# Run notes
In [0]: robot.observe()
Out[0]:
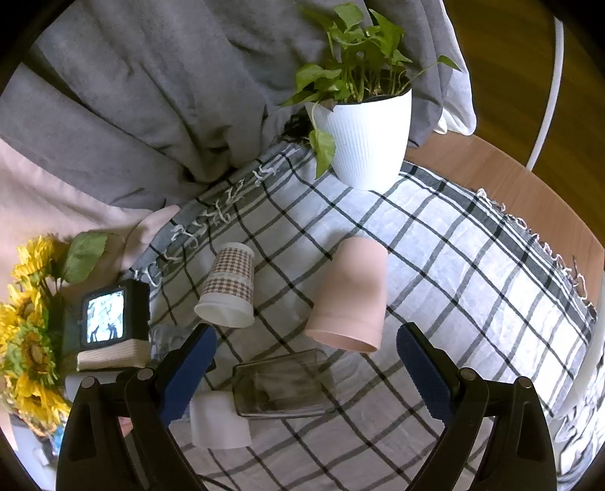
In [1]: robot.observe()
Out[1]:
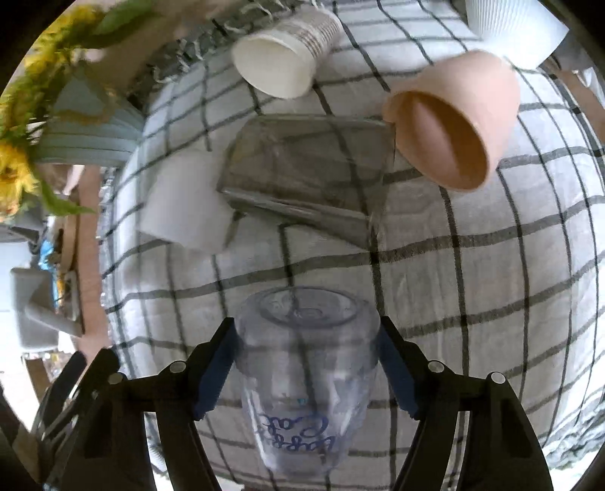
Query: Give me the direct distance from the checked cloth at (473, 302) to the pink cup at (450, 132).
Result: Straight line: 10.9 centimetres.
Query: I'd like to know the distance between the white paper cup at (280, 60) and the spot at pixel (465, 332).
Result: The distance is about 23.6 centimetres.
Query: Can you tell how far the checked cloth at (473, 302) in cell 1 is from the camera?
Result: 12.4 centimetres, roughly.
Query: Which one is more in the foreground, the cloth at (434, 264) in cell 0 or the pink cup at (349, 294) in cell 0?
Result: Pretty sure it's the pink cup.
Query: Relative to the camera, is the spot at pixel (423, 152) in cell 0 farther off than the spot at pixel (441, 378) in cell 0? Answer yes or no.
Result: yes
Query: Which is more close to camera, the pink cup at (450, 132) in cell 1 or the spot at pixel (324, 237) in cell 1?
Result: I'd say the pink cup at (450, 132) in cell 1.
